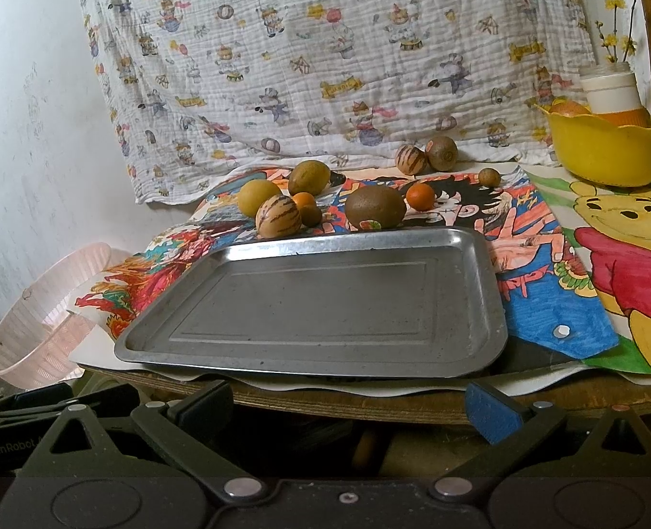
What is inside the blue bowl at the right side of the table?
The bowl is yellow, not blue; something orange is in it.
the depth at the striped fruit at [278, 216]?
The striped fruit at [278, 216] appears at a camera distance of 39.7cm.
Depth to the yellow bowl at [609, 146], please.
The camera sees the yellow bowl at [609, 146] at a depth of 32.1cm.
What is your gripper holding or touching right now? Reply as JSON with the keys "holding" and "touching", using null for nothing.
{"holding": null, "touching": null}
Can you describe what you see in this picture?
An empty metal tray sits on a table covered with colourful cartoon pictures, with assorted round fruits behind it, a yellow bowl to the right, a patterned cloth hanging at the back and a pink basket at the left.
